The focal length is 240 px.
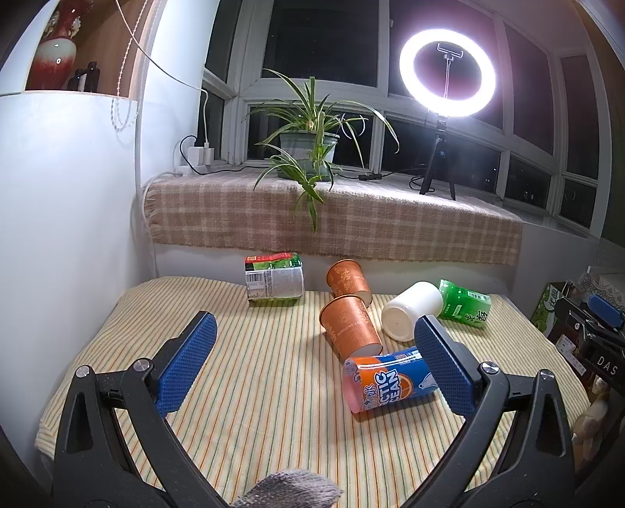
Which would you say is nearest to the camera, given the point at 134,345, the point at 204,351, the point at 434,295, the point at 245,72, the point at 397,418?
the point at 204,351

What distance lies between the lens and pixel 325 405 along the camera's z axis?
0.774 feet

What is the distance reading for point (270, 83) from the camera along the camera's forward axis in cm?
97.7

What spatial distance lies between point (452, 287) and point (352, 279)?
0.631ft

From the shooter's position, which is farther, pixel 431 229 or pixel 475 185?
pixel 475 185

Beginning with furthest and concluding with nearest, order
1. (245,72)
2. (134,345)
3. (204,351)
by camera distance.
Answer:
(245,72) → (134,345) → (204,351)

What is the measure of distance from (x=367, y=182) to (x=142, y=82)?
625 mm

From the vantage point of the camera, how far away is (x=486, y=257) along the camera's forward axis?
493 millimetres

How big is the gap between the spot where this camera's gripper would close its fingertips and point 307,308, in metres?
0.295

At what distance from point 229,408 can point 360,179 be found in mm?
635

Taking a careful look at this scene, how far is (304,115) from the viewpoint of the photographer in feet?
1.684

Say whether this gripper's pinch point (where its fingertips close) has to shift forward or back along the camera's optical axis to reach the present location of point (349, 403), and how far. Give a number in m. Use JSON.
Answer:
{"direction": "forward", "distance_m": 0.103}

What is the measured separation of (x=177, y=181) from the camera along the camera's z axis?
1.518 feet

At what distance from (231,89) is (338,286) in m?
0.985

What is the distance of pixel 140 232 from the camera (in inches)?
17.83

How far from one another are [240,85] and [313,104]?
2.418ft

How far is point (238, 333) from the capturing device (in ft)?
1.101

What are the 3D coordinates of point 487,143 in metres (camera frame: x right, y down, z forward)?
(1.068, -0.633, 1.089)

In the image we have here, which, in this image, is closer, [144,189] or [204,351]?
[204,351]

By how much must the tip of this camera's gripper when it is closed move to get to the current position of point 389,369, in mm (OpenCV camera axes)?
(80, 94, 90)

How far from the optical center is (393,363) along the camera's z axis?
228 millimetres

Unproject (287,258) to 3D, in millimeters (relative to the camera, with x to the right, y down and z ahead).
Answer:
(-43, 20, 407)

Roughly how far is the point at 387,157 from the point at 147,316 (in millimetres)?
1211

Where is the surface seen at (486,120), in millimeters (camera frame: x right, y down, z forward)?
(1083, -791, 1050)

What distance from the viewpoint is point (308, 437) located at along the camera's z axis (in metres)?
0.193

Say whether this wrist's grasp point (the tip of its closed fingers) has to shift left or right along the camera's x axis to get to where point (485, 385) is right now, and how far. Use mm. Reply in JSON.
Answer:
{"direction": "right", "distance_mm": 58}

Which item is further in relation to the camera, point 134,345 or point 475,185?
point 475,185
